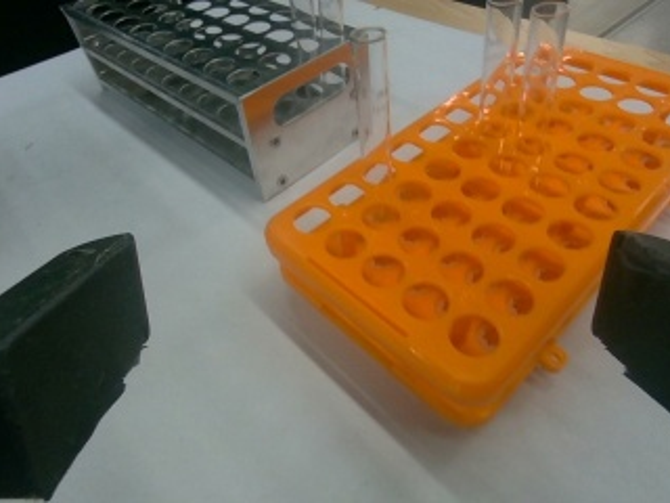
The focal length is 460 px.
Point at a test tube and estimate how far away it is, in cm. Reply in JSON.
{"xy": [547, 26], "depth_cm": 18.7}
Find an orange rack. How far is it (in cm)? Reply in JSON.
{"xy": [440, 246], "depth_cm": 19.2}
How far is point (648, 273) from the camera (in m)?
0.070
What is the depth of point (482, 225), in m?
0.199
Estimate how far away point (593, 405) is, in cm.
19.1
